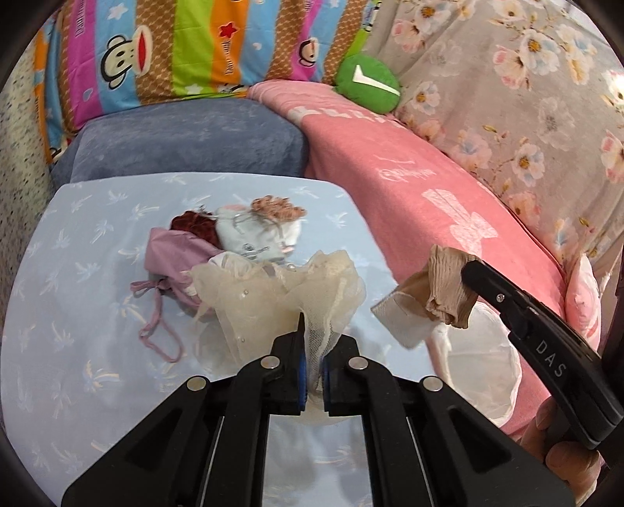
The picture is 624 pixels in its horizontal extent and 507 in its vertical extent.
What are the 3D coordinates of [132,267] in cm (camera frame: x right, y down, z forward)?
(-24.6, 1.7, 24.9)

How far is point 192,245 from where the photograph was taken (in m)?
0.242

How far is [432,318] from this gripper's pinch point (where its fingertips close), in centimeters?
8.4

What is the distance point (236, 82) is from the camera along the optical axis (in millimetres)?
736

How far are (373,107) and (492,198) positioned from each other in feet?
2.336

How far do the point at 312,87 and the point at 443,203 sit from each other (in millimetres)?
785

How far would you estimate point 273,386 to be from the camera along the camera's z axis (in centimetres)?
7.1

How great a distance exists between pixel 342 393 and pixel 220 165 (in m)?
0.632

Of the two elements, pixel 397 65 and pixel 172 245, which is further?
pixel 397 65

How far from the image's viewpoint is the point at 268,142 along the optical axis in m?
0.639

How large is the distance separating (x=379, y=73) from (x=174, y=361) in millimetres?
1347

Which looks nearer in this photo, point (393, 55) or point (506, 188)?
point (506, 188)

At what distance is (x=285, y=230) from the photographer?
0.323 meters

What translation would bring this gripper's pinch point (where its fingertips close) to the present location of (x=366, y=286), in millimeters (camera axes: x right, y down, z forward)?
(74, 13, 225)

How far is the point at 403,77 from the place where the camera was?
945 mm

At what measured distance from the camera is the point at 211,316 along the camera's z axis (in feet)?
0.831

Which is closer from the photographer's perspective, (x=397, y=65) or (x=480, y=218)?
(x=480, y=218)

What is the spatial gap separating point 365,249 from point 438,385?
1.153 ft

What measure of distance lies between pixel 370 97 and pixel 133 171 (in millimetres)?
1066

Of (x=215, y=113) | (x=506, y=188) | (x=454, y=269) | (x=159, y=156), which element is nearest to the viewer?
(x=454, y=269)

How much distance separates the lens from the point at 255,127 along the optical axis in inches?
25.00

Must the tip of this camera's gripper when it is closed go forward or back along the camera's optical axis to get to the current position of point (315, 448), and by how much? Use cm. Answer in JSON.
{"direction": "forward", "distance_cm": 6.0}

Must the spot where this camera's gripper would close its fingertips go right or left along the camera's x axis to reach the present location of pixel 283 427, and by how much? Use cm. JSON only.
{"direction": "left", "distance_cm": 3.5}

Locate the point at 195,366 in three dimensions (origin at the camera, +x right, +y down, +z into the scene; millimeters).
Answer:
(-130, 118, 212)

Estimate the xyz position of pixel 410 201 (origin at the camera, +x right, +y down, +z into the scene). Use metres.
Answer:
(0.209, -0.119, 0.499)

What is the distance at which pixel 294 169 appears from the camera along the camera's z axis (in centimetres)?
76.4

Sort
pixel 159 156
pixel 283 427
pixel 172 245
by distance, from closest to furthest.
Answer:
pixel 283 427
pixel 172 245
pixel 159 156
